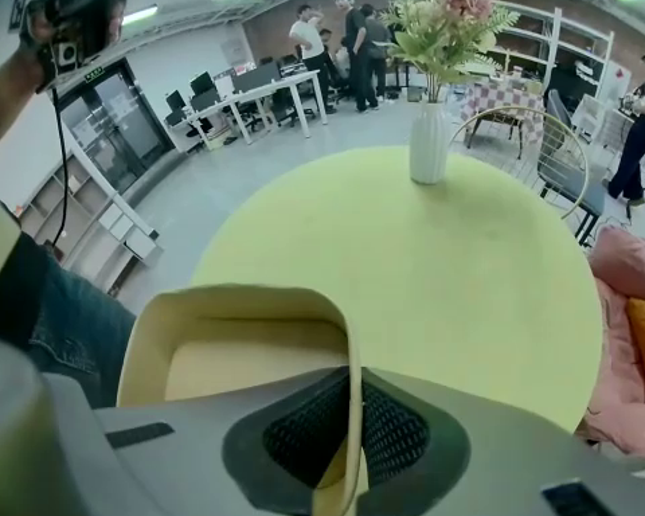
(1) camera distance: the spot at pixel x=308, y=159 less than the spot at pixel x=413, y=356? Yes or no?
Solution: No.
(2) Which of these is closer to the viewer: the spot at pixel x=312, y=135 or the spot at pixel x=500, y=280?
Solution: The spot at pixel x=500, y=280.
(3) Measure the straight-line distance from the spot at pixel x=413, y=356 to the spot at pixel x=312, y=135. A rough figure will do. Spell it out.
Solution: Three hundred eight centimetres.
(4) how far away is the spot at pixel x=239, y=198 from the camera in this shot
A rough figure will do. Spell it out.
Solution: Two hundred nine centimetres.
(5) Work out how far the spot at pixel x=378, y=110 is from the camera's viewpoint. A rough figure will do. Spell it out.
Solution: Two hundred eighty-one centimetres.
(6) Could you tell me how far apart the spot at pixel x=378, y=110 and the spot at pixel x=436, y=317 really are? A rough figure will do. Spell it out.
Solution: Three hundred sixty-seven centimetres.
